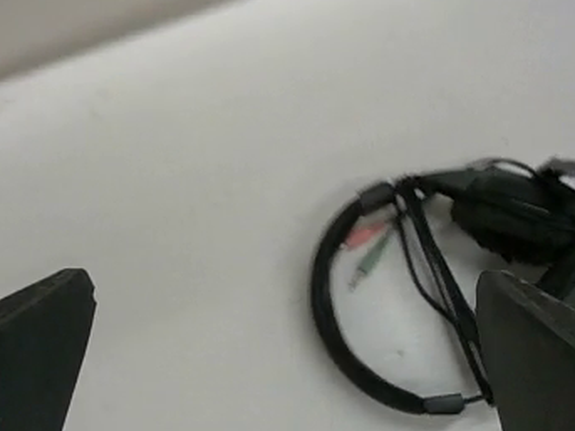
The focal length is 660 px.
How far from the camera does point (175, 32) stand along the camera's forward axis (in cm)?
60.6

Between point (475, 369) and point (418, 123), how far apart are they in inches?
8.22

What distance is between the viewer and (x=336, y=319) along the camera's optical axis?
1.606 feet

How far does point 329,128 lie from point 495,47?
0.543 feet

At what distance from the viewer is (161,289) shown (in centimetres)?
51.8

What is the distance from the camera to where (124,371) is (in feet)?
1.63

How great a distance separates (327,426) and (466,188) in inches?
7.90

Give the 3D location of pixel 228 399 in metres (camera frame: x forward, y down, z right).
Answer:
(0.479, 0.134, -0.042)

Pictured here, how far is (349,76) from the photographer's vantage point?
1.887ft

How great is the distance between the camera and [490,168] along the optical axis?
49.2 centimetres

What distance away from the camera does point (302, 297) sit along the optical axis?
50.2 centimetres

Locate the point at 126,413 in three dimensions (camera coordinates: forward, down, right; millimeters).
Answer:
(484, 144, -117)

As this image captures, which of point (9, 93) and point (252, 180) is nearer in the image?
point (252, 180)

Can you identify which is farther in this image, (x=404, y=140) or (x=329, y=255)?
(x=404, y=140)

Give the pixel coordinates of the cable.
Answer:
[423, 279]

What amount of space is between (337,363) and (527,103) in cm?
27.1

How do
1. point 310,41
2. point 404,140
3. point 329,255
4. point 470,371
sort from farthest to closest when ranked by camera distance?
point 310,41 > point 404,140 > point 329,255 > point 470,371

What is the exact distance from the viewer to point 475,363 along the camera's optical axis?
461 millimetres
